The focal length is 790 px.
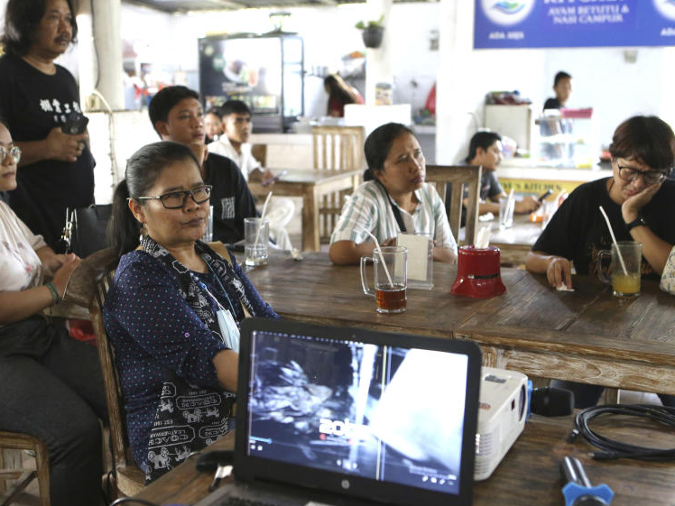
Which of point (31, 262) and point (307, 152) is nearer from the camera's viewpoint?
point (31, 262)

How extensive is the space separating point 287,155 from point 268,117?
2998 mm

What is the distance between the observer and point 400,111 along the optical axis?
7344 mm

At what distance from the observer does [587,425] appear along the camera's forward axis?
1362mm

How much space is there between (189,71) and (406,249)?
493 inches

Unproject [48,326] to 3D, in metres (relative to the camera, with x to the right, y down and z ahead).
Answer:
(-0.82, 0.21, 2.23)

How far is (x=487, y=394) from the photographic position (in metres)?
1.22

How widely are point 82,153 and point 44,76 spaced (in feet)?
1.01

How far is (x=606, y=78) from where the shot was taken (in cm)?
1043

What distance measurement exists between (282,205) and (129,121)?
1.40 meters

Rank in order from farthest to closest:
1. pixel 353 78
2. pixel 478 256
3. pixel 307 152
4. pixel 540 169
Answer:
pixel 353 78
pixel 307 152
pixel 540 169
pixel 478 256

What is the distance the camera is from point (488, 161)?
4822mm

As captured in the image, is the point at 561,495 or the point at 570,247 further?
the point at 570,247

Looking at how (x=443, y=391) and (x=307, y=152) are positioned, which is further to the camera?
(x=307, y=152)

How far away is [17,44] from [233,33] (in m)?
8.71

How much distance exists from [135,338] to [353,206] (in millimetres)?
1204

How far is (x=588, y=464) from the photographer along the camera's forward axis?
121cm

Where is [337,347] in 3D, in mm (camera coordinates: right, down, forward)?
(1, 127, 1060)

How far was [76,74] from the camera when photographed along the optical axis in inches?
432

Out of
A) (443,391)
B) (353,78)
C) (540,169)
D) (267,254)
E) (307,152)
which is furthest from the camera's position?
(353,78)

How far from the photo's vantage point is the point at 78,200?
295 centimetres

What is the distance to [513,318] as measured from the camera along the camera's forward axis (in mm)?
1959

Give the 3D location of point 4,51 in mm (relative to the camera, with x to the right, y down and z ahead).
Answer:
(-1197, -722, 2834)
